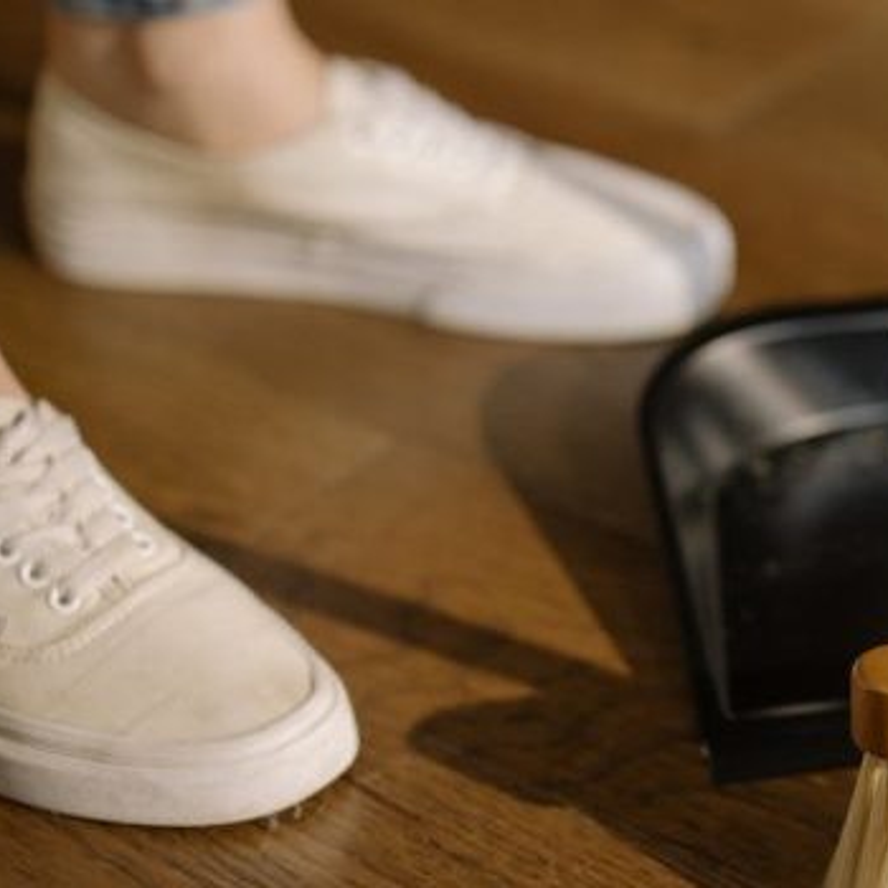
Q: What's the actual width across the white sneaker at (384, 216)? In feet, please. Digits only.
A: 0.3
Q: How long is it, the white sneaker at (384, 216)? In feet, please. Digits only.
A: 0.9
